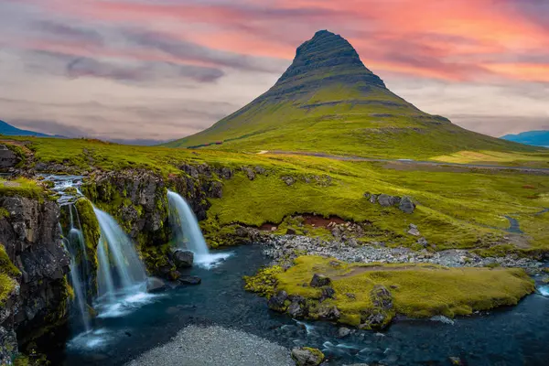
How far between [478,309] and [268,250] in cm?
3385

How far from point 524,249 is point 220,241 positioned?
55.9m

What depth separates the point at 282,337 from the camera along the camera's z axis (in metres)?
34.5

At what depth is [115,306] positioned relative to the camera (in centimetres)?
4047

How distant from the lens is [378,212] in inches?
3039

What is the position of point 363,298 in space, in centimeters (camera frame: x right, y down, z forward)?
(1060, 1376, 4016)

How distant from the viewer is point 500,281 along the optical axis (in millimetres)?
45812

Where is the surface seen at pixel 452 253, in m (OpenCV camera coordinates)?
(31.35, 12.49, 59.53)

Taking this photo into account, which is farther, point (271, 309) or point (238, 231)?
point (238, 231)

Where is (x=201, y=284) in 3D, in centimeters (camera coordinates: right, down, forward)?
(-1043, 1449, 4844)

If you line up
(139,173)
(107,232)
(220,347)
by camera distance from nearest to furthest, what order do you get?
(220,347) < (107,232) < (139,173)

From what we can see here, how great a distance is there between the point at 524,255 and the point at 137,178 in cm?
6822

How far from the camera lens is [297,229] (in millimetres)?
73438

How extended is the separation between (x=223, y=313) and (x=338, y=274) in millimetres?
16957

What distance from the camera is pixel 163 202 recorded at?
2399 inches

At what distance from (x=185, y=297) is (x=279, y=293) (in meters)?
12.4

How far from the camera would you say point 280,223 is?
76.5 m

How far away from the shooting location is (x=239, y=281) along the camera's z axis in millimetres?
49281

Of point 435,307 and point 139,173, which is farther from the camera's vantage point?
point 139,173

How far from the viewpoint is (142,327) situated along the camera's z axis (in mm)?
36438

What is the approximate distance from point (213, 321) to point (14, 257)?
20.0m

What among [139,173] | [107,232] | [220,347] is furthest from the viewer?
[139,173]

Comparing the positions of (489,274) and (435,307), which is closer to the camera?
(435,307)
